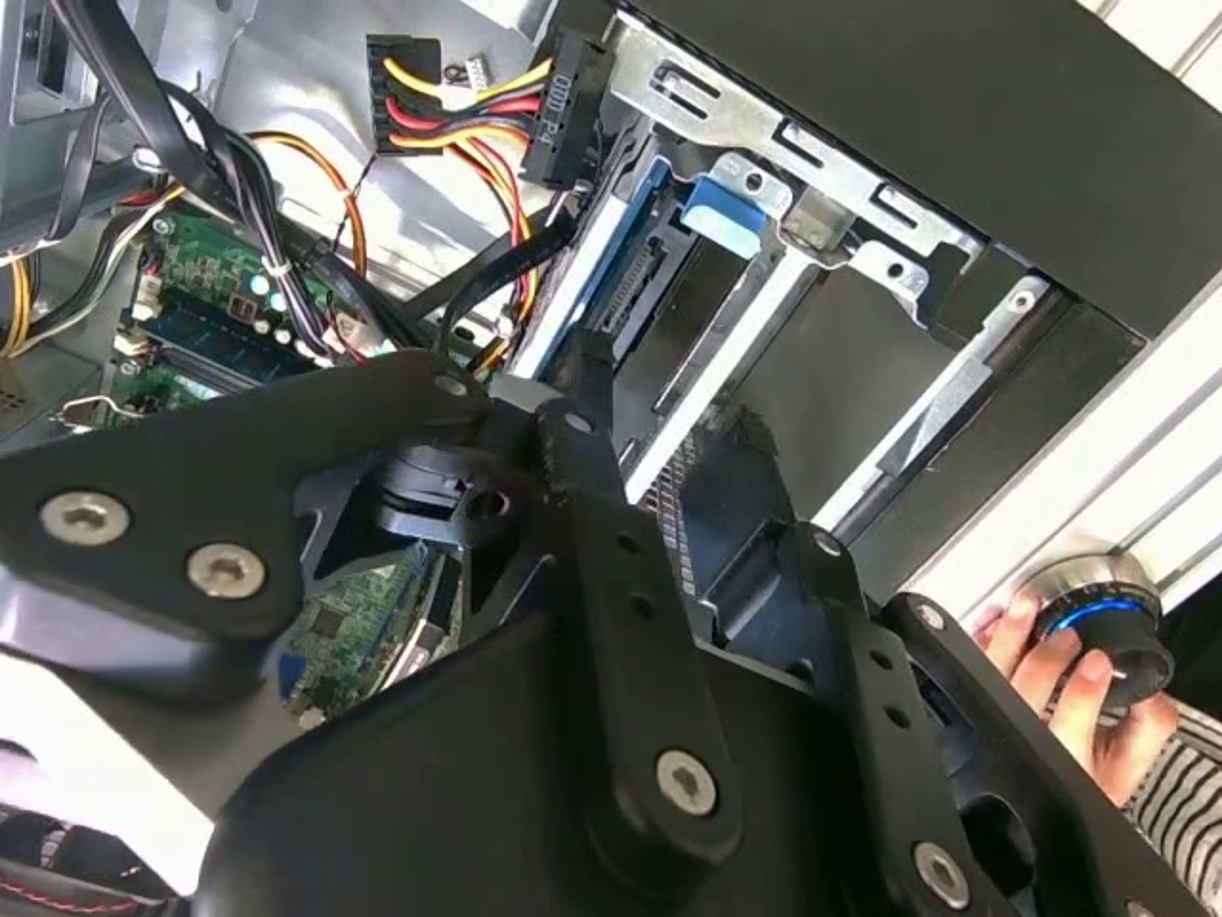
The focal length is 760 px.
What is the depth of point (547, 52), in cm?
12.9
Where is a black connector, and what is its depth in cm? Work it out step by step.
Position in the image: (566, 125)
Edge pixels: (551, 187), (594, 42)
Size in pixels = √((594 − 551)² + (187 − 42)²) = 151 px
Physical size ≈ 2.4 cm
Distance = focal length × physical size / size in pixels = 760 × 2.4 / 151 = 12.1 cm
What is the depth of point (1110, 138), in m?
0.130
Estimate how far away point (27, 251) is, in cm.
22.8
